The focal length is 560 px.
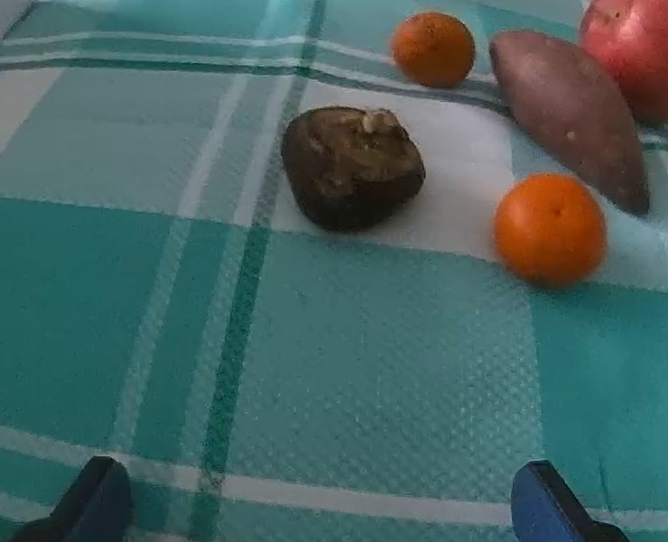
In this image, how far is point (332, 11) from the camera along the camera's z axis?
24.0 centimetres

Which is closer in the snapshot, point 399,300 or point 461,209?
point 399,300

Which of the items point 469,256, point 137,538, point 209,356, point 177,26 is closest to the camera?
point 137,538

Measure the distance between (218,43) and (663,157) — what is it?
0.626ft

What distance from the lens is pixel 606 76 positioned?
177 millimetres

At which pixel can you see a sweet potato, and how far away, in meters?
(573,116), 0.173 meters

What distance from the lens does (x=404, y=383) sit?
134 millimetres

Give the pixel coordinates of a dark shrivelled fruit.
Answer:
(352, 168)

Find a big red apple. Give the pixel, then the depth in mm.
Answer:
(654, 46), 181 mm

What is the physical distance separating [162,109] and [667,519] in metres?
0.205

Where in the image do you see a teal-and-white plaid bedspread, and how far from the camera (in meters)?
[343, 369], 0.135 meters

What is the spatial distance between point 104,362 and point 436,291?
0.090 metres

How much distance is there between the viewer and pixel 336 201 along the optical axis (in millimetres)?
149

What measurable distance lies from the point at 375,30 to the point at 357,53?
24 millimetres

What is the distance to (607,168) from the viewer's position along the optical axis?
172 mm

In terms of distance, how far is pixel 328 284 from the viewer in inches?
5.88

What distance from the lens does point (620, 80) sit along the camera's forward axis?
7.79 inches

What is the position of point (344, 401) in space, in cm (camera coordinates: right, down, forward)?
(0.3, 3.1, 13.0)

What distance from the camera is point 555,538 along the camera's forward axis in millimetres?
89

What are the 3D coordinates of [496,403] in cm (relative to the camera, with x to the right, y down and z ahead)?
(4.1, 3.3, 13.3)

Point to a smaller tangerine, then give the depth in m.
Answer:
[433, 49], 0.195 m

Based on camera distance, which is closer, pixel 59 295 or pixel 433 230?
pixel 59 295
